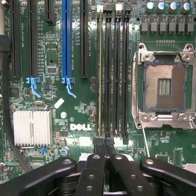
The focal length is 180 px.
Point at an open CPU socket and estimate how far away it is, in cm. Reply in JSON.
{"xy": [164, 87], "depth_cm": 21.3}
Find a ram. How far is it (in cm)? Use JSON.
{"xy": [100, 68], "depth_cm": 20.8}
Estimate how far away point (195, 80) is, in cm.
21.2
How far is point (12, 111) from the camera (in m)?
0.223
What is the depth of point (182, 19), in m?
0.208
